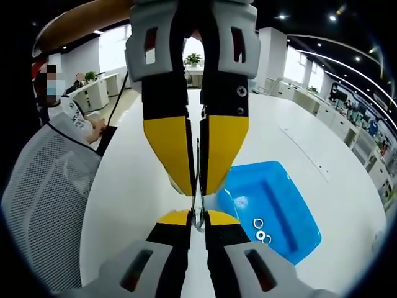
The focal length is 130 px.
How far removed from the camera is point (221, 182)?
0.074 meters

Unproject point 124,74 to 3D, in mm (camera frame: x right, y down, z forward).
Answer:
(-2542, -2602, 3291)

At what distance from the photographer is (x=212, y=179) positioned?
0.072 m

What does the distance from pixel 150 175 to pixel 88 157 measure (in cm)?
16.6

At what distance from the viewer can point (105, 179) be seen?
0.711 ft

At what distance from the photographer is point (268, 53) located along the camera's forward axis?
264.0 centimetres

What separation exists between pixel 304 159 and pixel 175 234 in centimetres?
39.5

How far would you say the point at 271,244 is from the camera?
5.46 inches

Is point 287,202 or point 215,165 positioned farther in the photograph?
point 287,202

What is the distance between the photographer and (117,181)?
0.216m

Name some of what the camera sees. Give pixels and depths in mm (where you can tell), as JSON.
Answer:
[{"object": "tweezers", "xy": [197, 209]}, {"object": "blue container", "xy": [276, 208], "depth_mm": 187}]

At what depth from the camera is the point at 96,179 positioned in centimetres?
21.2

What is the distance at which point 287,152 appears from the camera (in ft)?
1.047

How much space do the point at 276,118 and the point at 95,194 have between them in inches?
26.27

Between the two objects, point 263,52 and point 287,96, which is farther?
point 263,52

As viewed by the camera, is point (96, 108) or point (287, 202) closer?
point (287, 202)

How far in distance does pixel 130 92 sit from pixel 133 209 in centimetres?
439.7

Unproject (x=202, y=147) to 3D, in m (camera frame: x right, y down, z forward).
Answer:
(0.001, -0.002, 0.069)
